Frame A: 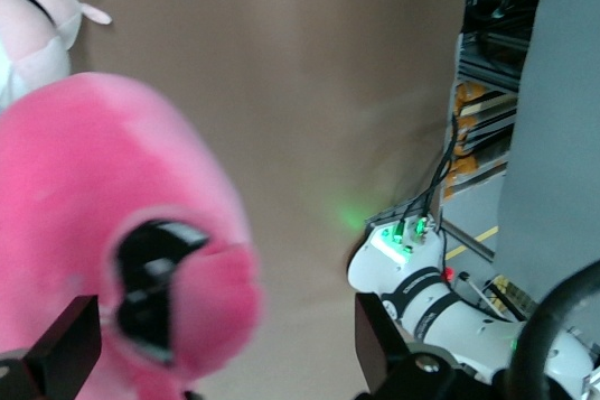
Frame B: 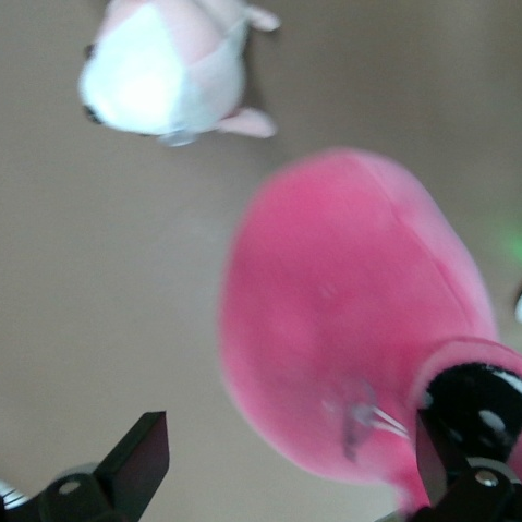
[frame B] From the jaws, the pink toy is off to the right as seen in the photo.
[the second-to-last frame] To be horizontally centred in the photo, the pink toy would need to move right.
